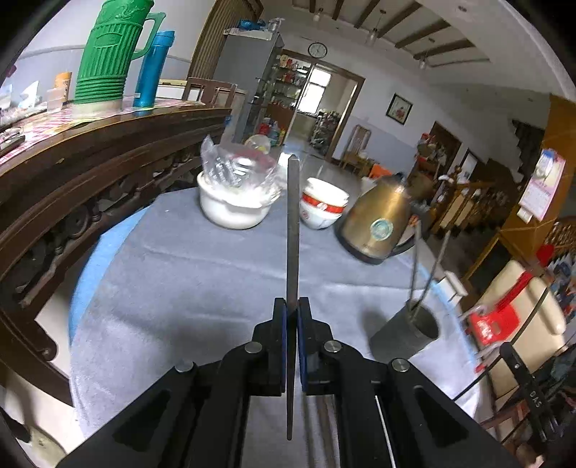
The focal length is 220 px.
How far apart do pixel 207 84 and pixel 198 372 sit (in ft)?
5.523

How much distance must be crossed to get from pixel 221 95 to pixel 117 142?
51.85 inches

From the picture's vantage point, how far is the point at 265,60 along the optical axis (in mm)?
1972

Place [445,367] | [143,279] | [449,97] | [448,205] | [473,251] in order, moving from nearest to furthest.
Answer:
[143,279] < [445,367] < [473,251] < [448,205] < [449,97]

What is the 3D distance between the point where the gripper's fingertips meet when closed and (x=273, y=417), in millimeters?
188

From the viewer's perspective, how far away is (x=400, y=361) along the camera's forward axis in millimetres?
63

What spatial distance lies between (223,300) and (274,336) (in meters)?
0.261

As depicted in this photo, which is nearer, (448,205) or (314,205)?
(314,205)

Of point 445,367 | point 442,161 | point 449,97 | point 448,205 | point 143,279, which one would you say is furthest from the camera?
point 442,161

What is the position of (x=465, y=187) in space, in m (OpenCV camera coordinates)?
(2.568, -0.868, 2.339)

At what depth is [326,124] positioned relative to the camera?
4.333 m

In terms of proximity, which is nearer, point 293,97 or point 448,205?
point 448,205

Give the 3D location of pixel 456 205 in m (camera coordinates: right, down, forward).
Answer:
(2.510, -0.625, 2.533)

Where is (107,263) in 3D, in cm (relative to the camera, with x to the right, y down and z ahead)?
(-29.8, 2.7, 27.7)

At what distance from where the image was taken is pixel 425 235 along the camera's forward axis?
9.241ft

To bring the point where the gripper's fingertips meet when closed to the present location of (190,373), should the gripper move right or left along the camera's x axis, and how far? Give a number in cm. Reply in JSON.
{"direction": "left", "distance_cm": 3.2}

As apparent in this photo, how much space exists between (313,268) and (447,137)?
18.377 ft

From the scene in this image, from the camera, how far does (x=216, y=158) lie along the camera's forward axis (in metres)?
0.387

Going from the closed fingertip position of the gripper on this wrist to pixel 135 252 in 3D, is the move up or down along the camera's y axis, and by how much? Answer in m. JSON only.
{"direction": "up", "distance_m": 0.026}

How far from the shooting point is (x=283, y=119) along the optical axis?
394.5cm

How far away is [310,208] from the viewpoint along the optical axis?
1.783ft

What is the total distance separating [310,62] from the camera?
3.251 meters

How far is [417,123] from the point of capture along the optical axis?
3.699 metres

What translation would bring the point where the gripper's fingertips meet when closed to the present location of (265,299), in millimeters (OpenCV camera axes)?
(-36, 51, 225)

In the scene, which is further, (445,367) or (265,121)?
(265,121)

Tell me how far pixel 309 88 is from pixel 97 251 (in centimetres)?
498.1

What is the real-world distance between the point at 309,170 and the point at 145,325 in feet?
11.413
